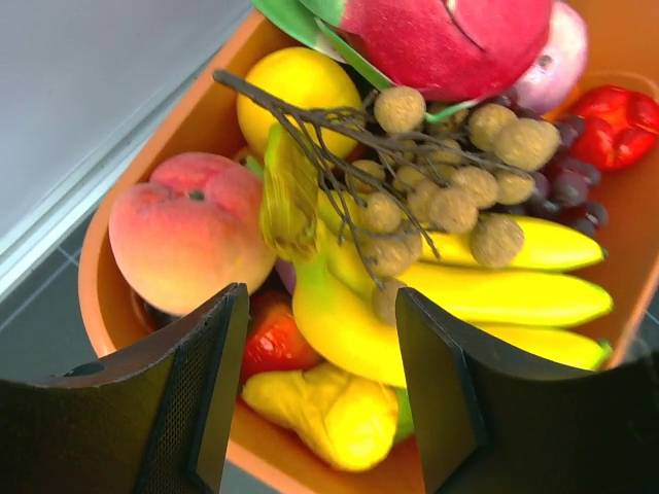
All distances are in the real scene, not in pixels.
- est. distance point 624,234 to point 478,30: 17.8 cm
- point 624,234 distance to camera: 26.4 cm
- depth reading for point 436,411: 9.9 cm
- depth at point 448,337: 9.5 cm
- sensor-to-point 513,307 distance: 21.2 cm
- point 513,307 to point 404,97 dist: 12.2 cm
